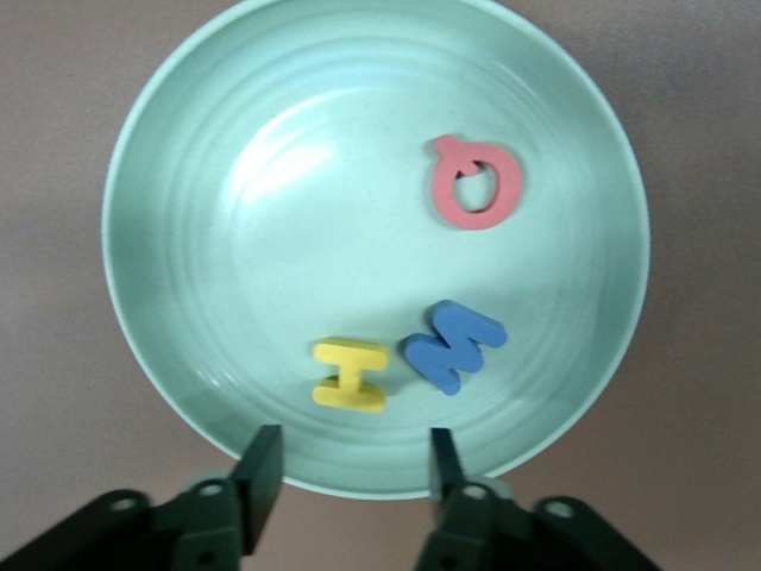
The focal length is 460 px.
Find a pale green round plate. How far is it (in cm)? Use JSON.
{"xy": [178, 346], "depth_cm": 19.8}
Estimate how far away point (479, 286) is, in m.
0.191
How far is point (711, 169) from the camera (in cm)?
17.3
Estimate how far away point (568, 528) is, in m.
0.100
